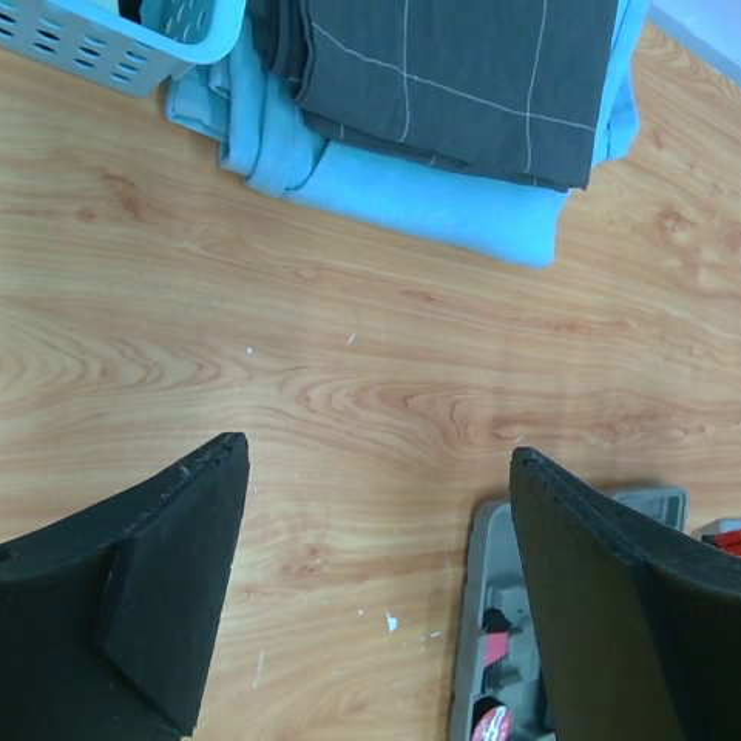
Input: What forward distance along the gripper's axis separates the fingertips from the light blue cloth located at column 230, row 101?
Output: about 19.6cm
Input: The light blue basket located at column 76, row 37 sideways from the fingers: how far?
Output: left 11.7cm
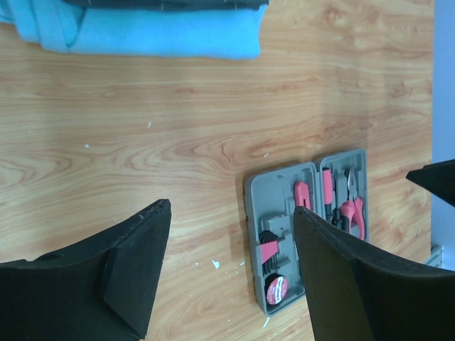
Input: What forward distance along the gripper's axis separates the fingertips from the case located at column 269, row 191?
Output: about 14.9cm
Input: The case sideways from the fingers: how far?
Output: right 4.9cm
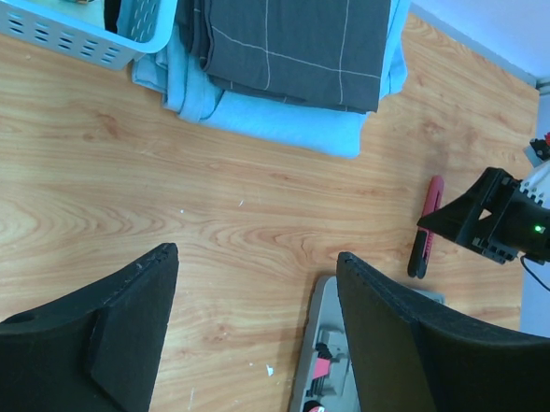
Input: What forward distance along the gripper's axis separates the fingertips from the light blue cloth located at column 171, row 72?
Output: about 19.6cm
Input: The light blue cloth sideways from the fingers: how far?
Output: left 7.4cm
